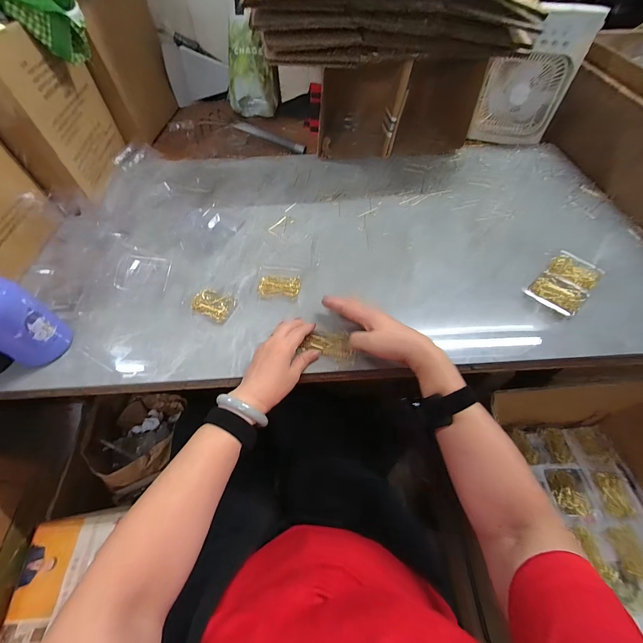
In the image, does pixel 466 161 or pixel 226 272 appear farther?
pixel 466 161

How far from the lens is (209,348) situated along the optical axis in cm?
46.4

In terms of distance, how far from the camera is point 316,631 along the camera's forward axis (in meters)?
0.233

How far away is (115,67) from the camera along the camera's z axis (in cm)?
71.9

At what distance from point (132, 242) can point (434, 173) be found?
682 millimetres

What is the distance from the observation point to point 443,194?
68.8 cm

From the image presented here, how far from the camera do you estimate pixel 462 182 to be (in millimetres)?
712

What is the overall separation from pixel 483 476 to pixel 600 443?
0.540 meters

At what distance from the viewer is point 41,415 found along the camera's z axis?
75.3cm

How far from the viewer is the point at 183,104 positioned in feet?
3.313

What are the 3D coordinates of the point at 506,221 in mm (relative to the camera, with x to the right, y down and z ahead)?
(380, -206, 627)

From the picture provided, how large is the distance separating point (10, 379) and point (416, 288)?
63.4cm

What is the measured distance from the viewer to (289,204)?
2.187ft

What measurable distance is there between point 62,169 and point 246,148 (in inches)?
16.57

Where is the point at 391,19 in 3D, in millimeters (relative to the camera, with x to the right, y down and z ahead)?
(121, -527, 532)

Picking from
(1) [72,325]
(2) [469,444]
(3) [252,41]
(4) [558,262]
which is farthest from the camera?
(3) [252,41]

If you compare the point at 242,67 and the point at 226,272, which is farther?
the point at 242,67

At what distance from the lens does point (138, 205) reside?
2.144 ft

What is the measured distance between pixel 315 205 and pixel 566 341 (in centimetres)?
51.6

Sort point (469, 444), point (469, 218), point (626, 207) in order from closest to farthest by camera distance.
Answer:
1. point (469, 444)
2. point (469, 218)
3. point (626, 207)

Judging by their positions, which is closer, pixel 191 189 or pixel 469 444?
pixel 469 444

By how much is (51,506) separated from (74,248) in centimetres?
54.6

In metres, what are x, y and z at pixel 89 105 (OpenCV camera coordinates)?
(-0.519, -0.482, 0.682)
